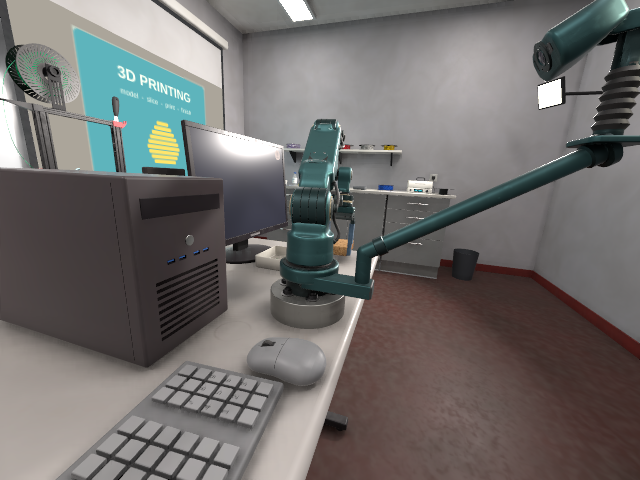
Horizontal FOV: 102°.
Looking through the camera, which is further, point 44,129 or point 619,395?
point 619,395

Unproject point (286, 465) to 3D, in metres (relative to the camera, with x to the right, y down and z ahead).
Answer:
(-0.031, 0.207, 0.239)

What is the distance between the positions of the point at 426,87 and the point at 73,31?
3099 millimetres

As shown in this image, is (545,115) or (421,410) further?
(545,115)

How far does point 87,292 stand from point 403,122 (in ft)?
11.03

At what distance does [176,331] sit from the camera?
1.247ft

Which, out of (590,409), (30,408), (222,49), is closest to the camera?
(30,408)

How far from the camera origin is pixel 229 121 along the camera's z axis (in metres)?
3.38

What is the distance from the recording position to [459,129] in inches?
115.21

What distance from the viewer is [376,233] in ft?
9.37

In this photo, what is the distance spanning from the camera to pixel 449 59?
2820 millimetres

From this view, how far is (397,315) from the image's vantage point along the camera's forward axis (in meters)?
2.02

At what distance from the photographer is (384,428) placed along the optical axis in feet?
3.58

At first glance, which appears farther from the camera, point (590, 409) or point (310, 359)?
point (590, 409)

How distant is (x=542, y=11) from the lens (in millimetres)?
2521

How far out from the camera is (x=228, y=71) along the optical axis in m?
3.26

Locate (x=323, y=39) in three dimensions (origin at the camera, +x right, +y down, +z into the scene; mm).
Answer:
(42, -2429, 3150)

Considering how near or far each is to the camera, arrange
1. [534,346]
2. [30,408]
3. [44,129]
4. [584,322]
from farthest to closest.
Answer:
[584,322]
[534,346]
[44,129]
[30,408]

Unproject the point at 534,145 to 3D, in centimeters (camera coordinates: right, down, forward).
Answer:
(227.3, -100.1, 275.5)

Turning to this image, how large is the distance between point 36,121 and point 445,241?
347.7 centimetres

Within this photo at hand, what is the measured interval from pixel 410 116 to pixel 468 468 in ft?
10.30

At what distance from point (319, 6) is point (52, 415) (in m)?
3.71

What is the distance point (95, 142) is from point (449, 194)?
3172 millimetres
